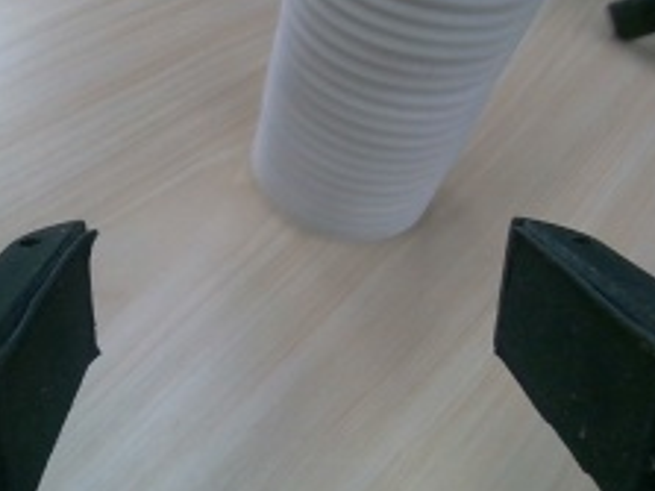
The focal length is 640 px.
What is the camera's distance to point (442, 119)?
19.8 cm

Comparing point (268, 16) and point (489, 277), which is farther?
point (268, 16)

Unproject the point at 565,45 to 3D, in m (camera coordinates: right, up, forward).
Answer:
(0.126, 0.108, 0.360)

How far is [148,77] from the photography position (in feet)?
0.873

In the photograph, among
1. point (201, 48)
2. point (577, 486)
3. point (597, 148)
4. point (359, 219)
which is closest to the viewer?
point (577, 486)

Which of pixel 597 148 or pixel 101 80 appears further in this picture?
pixel 597 148

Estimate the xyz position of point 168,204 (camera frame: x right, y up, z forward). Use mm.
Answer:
(-58, 15, 227)

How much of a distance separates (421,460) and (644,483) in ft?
0.401

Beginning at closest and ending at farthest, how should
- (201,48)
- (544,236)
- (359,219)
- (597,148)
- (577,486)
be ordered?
(544,236) < (577,486) < (359,219) < (201,48) < (597,148)

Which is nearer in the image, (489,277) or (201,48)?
(489,277)

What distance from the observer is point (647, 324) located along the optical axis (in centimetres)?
7.7

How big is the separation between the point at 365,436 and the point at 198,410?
0.164 feet

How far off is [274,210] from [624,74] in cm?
22.3

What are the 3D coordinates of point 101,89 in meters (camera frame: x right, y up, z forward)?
(-0.095, 0.065, 0.254)

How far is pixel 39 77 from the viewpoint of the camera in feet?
0.821

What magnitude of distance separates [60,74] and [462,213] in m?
0.175

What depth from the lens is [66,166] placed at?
22.6cm

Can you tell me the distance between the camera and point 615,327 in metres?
0.080

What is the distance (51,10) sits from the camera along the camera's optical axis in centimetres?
27.8

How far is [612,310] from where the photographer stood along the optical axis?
8.1cm

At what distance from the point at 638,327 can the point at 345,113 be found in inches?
5.12

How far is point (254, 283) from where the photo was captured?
0.710 feet

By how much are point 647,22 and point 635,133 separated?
7.8cm
